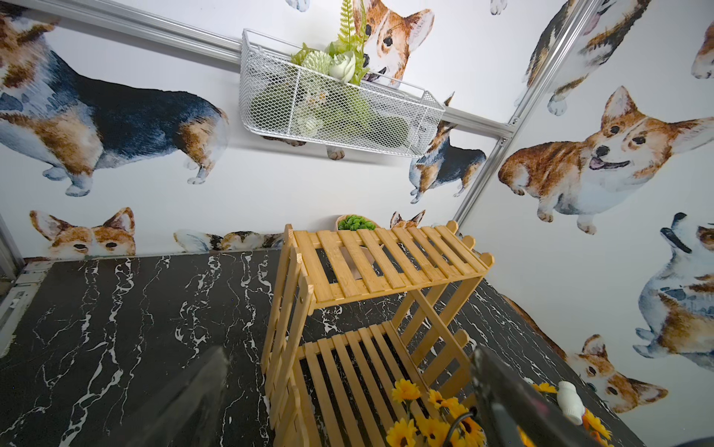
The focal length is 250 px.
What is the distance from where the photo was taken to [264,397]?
40.4 centimetres

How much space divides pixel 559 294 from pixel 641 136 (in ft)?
1.373

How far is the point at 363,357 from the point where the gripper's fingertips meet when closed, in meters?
0.445

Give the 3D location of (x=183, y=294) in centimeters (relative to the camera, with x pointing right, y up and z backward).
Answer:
(-33.0, -14.3, -49.8)

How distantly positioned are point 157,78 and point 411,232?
47.5 centimetres

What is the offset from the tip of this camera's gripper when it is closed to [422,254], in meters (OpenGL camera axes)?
(0.101, 0.003, -0.250)

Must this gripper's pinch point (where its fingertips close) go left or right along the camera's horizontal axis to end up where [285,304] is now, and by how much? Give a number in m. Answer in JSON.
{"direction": "left", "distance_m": 0.075}

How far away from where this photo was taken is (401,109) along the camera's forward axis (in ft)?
1.538

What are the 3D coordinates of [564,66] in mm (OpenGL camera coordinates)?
(605, 400, -699)

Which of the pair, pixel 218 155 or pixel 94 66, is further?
pixel 218 155

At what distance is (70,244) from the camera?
0.487m

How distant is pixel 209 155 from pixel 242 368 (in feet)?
1.245

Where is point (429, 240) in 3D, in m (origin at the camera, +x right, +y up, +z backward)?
(0.126, -0.033, -0.394)

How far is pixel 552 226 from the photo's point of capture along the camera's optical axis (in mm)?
735

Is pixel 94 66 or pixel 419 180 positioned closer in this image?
pixel 94 66

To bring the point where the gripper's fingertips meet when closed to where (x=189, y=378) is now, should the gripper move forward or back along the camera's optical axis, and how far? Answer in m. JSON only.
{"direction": "back", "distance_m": 0.021}

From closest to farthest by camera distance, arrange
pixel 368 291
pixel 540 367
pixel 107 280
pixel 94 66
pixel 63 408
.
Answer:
pixel 368 291 < pixel 63 408 < pixel 94 66 < pixel 107 280 < pixel 540 367

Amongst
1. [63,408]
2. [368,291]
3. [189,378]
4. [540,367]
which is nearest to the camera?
[189,378]

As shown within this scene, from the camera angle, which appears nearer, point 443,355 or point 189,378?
point 189,378

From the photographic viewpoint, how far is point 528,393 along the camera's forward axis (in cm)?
7.0

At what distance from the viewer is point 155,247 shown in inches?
22.06

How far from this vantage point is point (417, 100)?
1.935ft

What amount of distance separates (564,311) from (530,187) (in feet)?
1.143

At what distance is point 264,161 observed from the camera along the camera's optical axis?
0.554 meters

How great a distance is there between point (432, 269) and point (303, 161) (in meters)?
0.394

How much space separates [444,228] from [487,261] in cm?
8.2

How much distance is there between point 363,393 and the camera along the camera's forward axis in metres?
0.436
